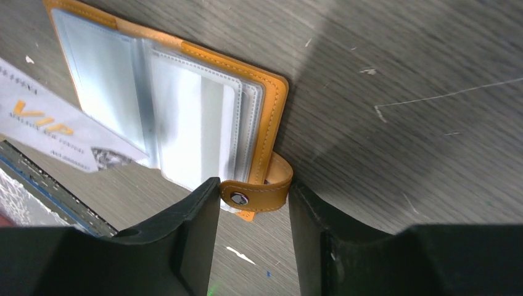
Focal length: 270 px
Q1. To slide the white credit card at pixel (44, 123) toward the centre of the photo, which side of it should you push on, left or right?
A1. Left

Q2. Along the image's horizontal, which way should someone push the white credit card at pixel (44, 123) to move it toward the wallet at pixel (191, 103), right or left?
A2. Right

